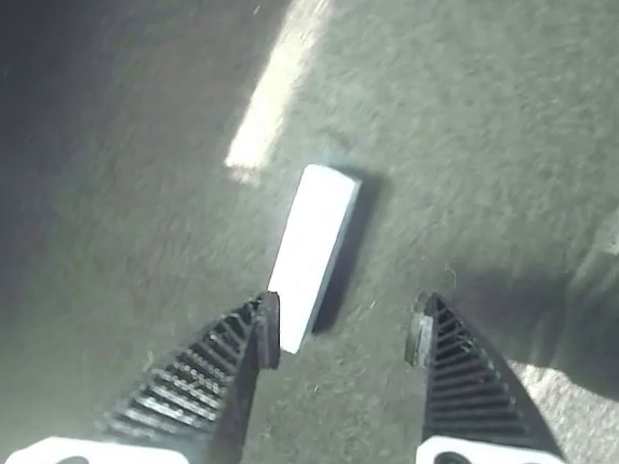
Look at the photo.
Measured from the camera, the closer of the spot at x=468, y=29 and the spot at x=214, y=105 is the spot at x=468, y=29.
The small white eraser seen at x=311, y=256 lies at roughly 17.0 cm from the camera.
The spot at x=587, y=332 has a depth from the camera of 15.0 cm.
